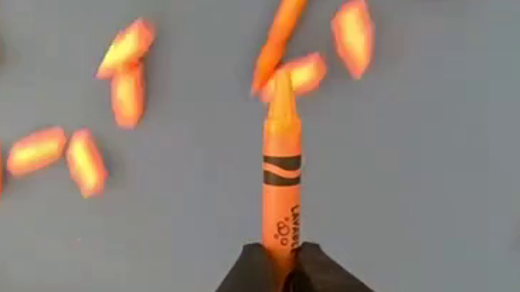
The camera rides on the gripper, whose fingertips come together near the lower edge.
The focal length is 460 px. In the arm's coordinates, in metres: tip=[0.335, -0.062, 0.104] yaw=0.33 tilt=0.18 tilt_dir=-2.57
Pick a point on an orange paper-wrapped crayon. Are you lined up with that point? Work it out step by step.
Orange paper-wrapped crayon: at (84, 155)
Where the gripper would land: (303, 143)
Offset right in the image ≈ -0.102 m
Offset up in the image ≈ -0.008 m
Image right, in the arm's axes = (cos(yaw), sin(yaw)) = (cos(0.33), sin(0.33)) = (0.946, 0.324)
Image up, in the arm's axes = (-sin(yaw), cos(yaw)) = (-0.324, 0.946)
Move = offset right · image right + offset up · image up = -0.102 · (0.946, 0.324) + (-0.008) · (-0.324, 0.946) = (-0.094, -0.041) m
New position = tip + move = (0.335, -0.062) + (-0.094, -0.041) = (0.241, -0.103) m
Length of the move = √((-0.094)² + (-0.041)²) = 0.103 m
Lined up (within 0.02 m)? 0.103 ≥ 0.02, so no
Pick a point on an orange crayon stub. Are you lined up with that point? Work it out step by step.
Orange crayon stub: at (36, 150)
Where the gripper would land: (303, 143)
Offset right in the image ≈ -0.125 m
Offset up in the image ≈ -0.006 m
Image right, in the arm's axes = (cos(yaw), sin(yaw)) = (cos(0.33), sin(0.33)) = (0.946, 0.324)
Image up, in the arm's axes = (-sin(yaw), cos(yaw)) = (-0.324, 0.946)
Move = offset right · image right + offset up · image up = -0.125 · (0.946, 0.324) + (-0.006) · (-0.324, 0.946) = (-0.116, -0.046) m
New position = tip + move = (0.335, -0.062) + (-0.116, -0.046) = (0.219, -0.108) m
Length of the move = √((-0.116)² + (-0.046)²) = 0.125 m
Lined up (within 0.02 m)? 0.125 ≥ 0.02, so no
